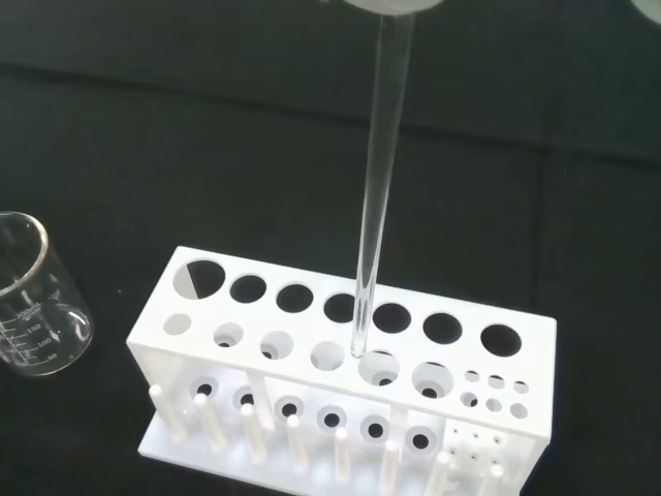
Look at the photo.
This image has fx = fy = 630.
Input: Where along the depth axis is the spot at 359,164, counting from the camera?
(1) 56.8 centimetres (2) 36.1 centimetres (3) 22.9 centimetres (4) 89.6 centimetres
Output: 1
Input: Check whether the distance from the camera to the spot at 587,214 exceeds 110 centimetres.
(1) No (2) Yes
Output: 1
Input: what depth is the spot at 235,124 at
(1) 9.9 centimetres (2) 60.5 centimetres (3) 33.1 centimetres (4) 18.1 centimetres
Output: 2
